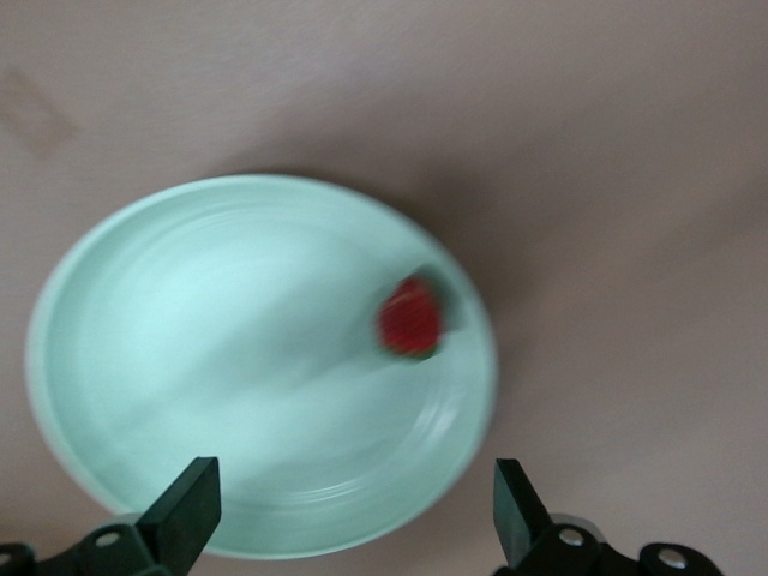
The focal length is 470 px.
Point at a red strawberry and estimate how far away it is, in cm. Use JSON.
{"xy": [409, 315], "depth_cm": 19.9}
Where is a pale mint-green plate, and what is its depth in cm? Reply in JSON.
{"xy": [204, 324], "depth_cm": 21.4}
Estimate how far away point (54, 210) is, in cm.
19.6
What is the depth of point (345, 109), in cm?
19.0
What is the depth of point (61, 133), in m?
0.185
